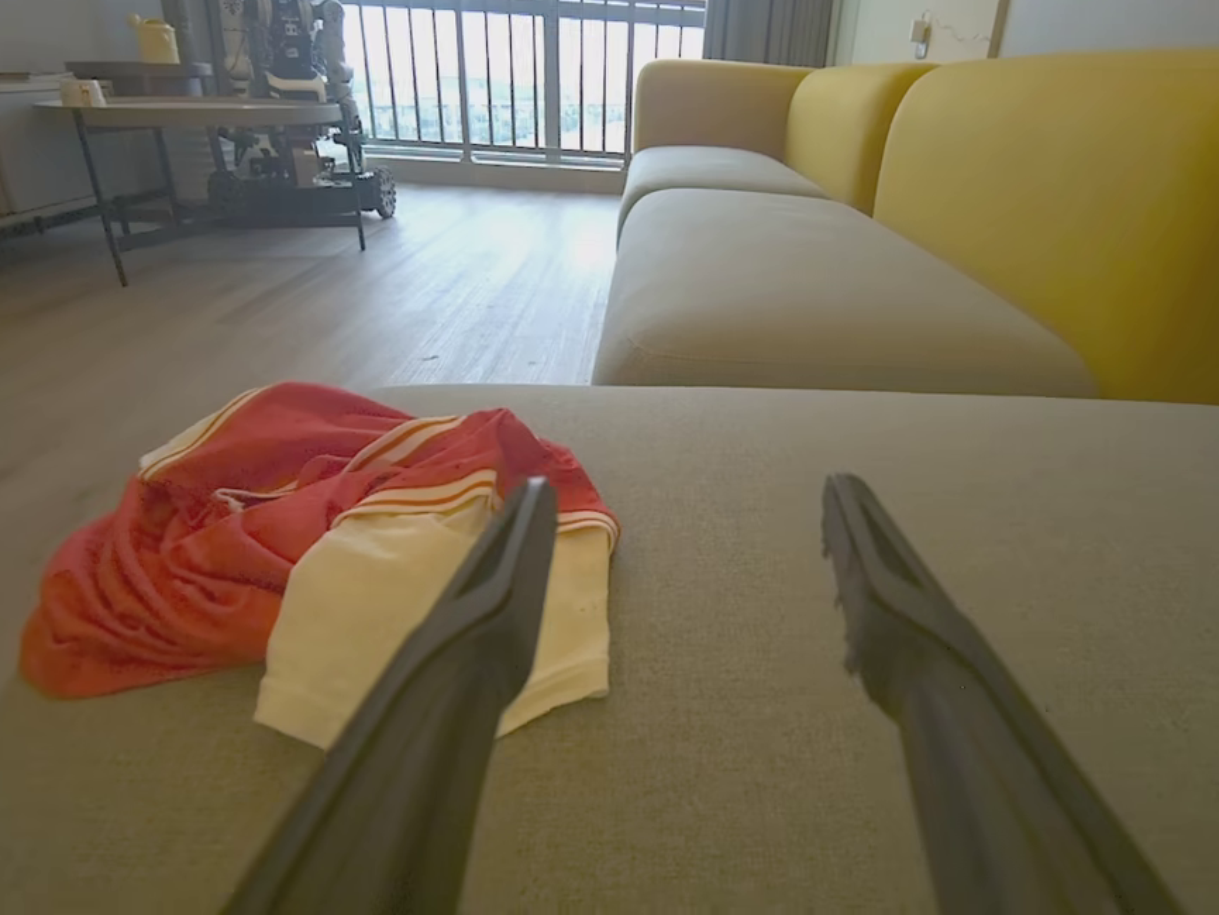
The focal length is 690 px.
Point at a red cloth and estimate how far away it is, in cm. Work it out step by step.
Position in the image: (161, 588)
Edge pixels: (36, 609), (522, 425)
Size in pixels = √((522 - 36)² + (609 - 425)²) = 520 px
Real size ≈ 22.5 cm
Distance from the camera = focal length × real size / size in pixels = 690 × 22.5 / 520 = 29.9 cm
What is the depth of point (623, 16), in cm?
363.7
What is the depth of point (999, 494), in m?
0.401
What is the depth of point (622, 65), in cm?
373.4
